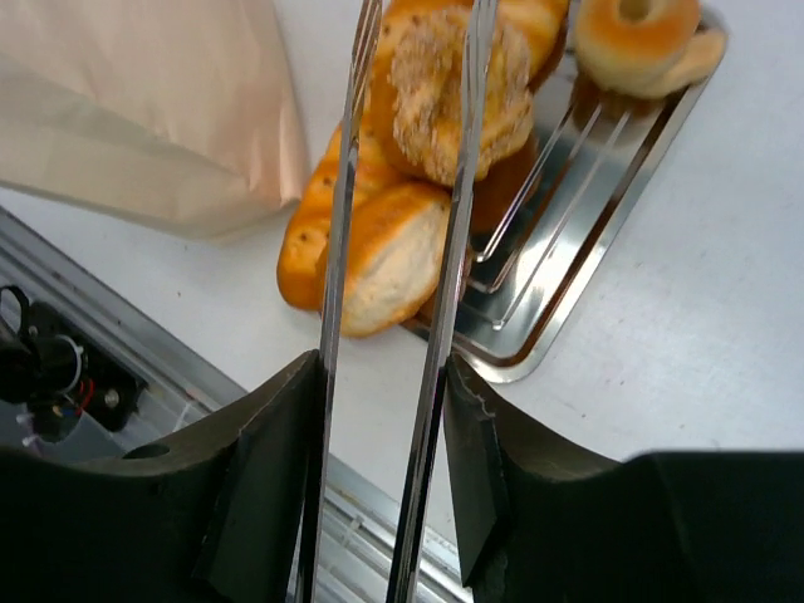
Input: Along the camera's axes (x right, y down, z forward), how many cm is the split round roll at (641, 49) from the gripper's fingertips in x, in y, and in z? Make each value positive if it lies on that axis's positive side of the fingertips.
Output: (17.3, -19.7, 18.9)
